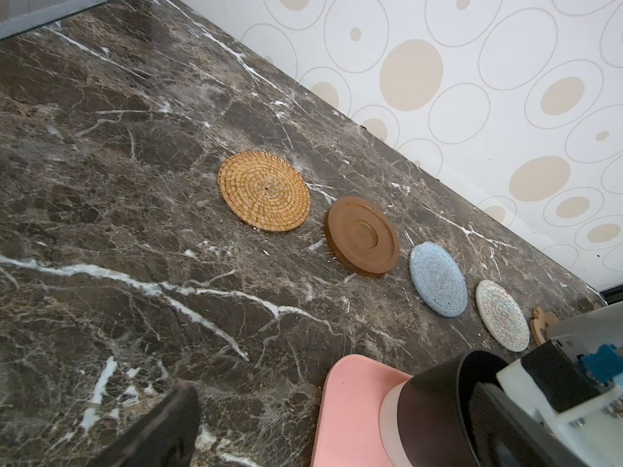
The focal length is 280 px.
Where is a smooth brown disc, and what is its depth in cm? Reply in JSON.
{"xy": [362, 239], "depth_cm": 35.4}
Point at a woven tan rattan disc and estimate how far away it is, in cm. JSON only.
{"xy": [263, 187], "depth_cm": 31.6}
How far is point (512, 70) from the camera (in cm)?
44.8
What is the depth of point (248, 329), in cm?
23.9
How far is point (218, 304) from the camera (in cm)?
23.7
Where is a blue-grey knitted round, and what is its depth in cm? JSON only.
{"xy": [439, 281], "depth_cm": 39.0}
